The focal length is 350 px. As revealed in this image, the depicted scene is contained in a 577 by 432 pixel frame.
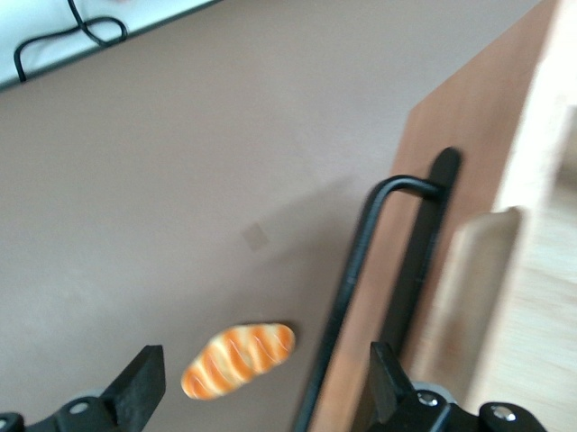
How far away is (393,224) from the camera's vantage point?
0.208 metres

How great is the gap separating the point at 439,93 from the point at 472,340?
0.516 ft

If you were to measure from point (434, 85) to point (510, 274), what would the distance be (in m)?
0.360

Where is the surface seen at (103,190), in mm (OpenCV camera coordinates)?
(-213, -35, 394)

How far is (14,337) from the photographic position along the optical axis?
1.270 feet

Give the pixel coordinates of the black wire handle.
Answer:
(343, 295)

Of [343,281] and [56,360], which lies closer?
[343,281]

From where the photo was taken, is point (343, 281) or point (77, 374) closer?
point (343, 281)

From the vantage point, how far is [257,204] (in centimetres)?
40.9

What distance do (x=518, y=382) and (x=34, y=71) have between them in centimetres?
53.0

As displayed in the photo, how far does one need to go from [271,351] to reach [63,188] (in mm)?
297

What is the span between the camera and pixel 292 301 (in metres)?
0.413

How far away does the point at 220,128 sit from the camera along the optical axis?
0.405 meters

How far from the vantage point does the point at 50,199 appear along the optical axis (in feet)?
1.277

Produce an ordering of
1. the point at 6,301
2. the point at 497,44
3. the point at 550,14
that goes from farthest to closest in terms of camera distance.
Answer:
the point at 6,301 → the point at 497,44 → the point at 550,14

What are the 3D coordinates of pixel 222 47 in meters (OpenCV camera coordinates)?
(-0.080, -0.202, 0.404)

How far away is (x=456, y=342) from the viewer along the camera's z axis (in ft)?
0.478

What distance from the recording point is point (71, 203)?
39.1cm
